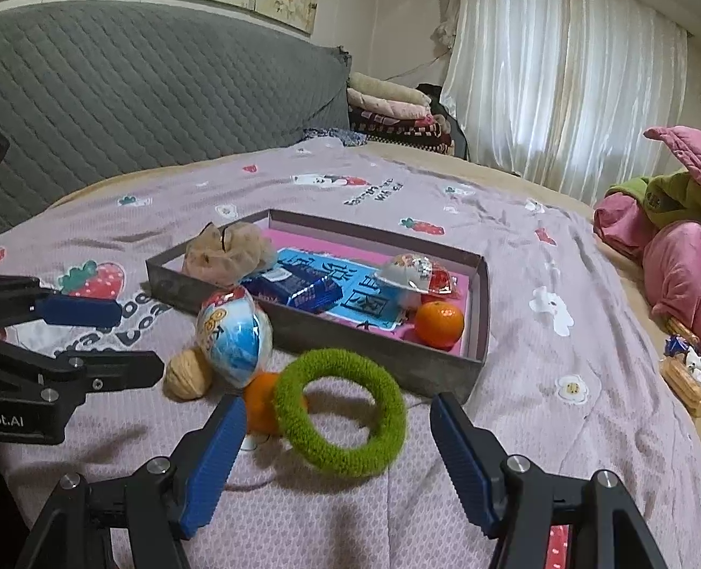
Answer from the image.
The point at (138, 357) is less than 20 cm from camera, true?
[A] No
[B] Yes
[B] Yes
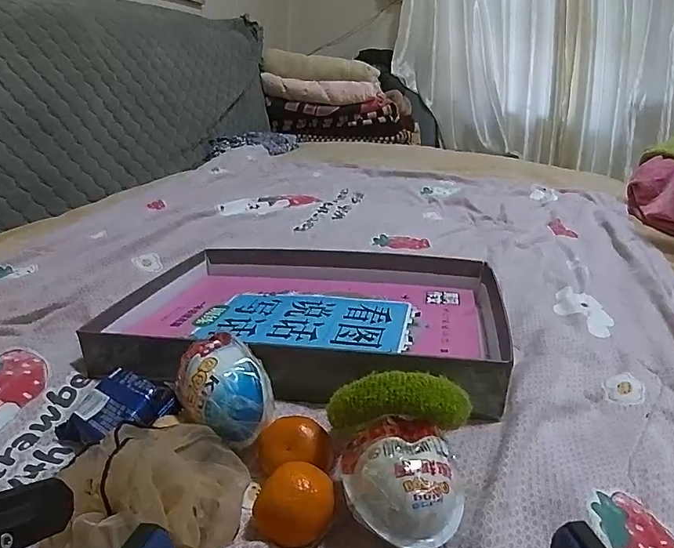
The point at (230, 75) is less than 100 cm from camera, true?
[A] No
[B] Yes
[A] No
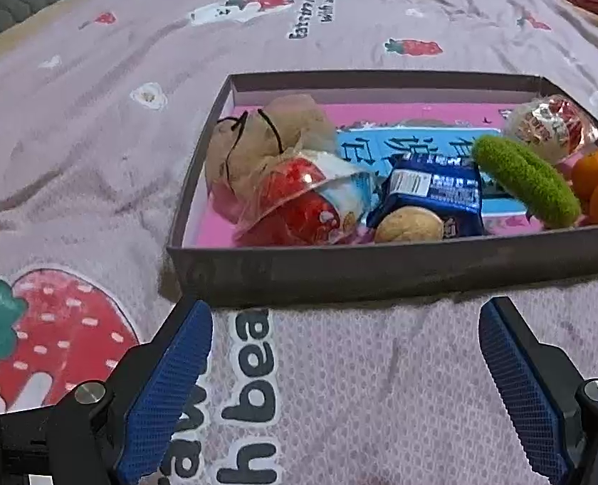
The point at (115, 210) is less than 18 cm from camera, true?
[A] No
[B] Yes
[A] No
